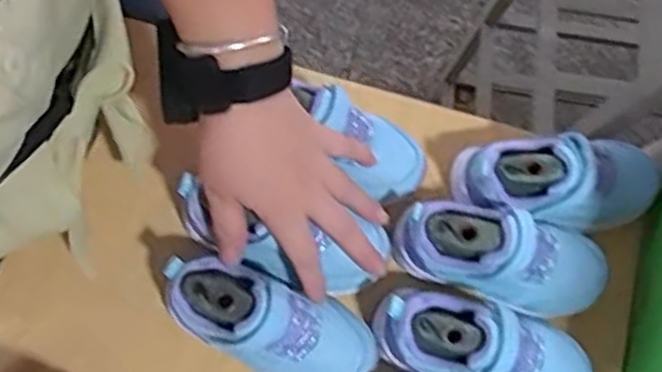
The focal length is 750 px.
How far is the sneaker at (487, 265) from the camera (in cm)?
53.4
